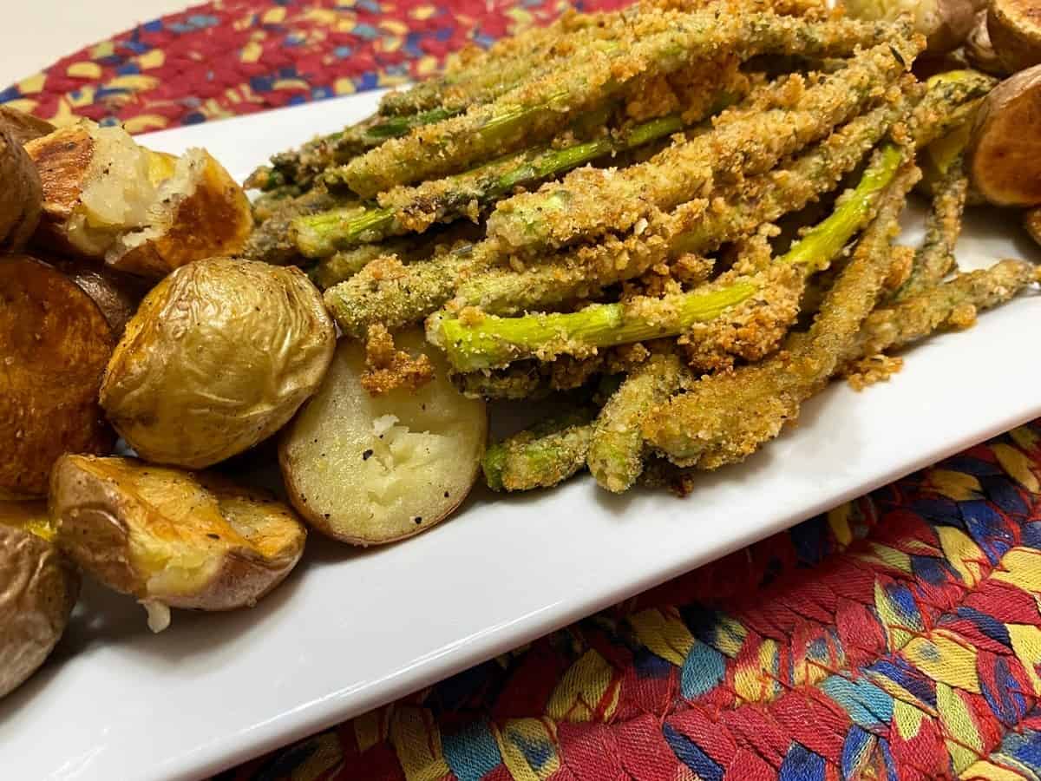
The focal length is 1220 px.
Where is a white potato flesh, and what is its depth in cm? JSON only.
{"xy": [381, 449], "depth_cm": 24.6}
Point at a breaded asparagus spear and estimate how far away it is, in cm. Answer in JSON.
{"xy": [594, 88], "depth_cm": 26.4}
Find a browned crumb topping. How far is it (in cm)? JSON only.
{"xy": [391, 364], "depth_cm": 24.7}
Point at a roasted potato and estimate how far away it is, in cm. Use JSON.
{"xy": [171, 534], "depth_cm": 21.2}
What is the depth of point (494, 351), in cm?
24.2
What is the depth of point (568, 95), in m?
0.264
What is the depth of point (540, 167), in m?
0.265
